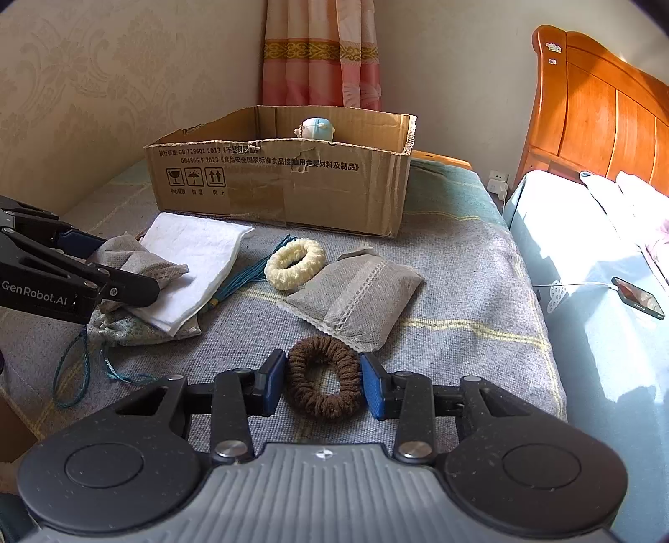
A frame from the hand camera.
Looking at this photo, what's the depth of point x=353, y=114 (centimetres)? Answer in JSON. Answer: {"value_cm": 40.4}
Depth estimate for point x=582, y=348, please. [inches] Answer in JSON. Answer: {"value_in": 17.6}
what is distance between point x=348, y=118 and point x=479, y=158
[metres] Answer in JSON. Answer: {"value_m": 0.959}
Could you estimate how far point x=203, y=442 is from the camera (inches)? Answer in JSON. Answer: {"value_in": 5.1}
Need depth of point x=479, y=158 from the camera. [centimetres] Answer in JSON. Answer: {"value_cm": 109.9}
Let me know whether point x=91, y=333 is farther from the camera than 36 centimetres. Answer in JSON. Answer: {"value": false}
